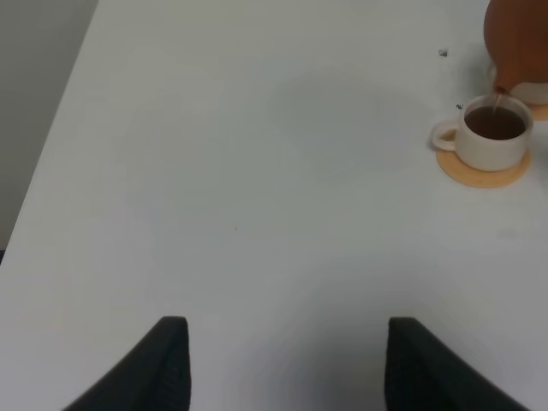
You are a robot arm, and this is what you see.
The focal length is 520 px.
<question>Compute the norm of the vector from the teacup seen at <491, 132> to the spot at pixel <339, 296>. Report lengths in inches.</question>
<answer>7 inches</answer>
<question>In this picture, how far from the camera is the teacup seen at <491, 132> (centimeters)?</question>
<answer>40 centimeters</answer>
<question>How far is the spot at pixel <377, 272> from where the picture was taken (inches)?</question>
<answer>14 inches</answer>
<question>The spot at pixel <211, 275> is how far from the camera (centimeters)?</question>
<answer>38 centimeters</answer>
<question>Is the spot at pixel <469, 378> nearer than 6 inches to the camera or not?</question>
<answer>yes</answer>
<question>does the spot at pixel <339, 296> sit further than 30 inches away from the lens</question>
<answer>no</answer>
